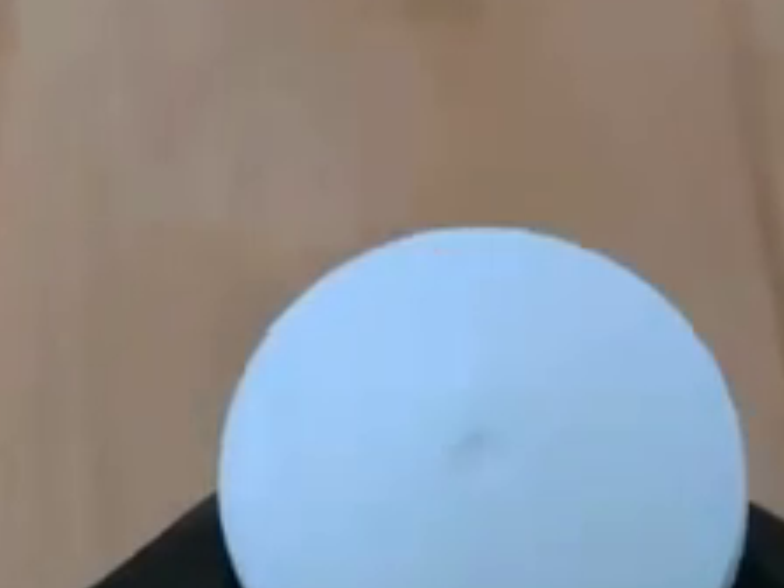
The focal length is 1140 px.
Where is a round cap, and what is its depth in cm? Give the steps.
Pixel: (477, 453)
Endpoints: (221, 510), (739, 452)
Apparent span = sqrt((739 - 221)^2 + (510 - 452)^2) = 521 px
Physical span: about 3.9 cm
Distance = focal length * physical span / apparent span = 1140 * 3.9 / 521 = 8.5 cm
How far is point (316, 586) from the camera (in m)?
0.082
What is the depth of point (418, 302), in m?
0.089
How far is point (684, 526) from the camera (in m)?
0.084
